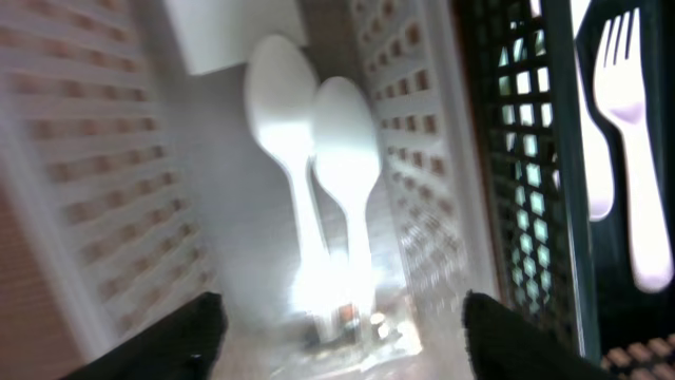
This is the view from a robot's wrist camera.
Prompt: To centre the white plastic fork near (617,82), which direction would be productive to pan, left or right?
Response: right

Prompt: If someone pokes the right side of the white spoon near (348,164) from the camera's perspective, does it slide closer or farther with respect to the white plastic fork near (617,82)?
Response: farther

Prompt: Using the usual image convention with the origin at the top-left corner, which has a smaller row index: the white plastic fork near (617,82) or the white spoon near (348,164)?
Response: the white plastic fork

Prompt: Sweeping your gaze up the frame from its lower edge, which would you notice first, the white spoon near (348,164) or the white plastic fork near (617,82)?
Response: the white spoon

